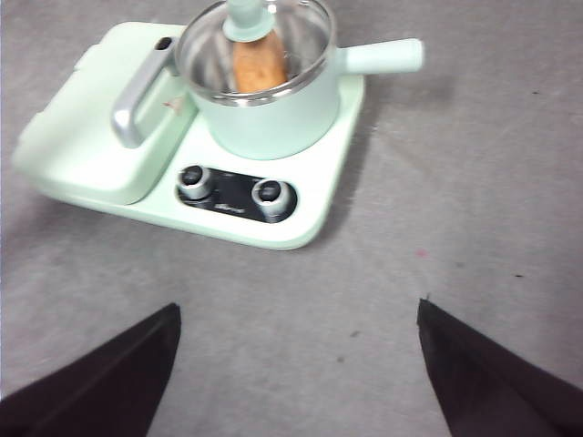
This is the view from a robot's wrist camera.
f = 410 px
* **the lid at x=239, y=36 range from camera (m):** 0.376
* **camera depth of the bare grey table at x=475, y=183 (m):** 0.447
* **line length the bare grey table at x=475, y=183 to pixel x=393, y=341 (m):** 0.196
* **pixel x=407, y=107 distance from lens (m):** 0.516
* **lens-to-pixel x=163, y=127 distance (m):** 0.445
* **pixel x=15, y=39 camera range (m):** 0.743
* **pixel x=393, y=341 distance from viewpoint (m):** 0.377
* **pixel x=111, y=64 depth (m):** 0.509
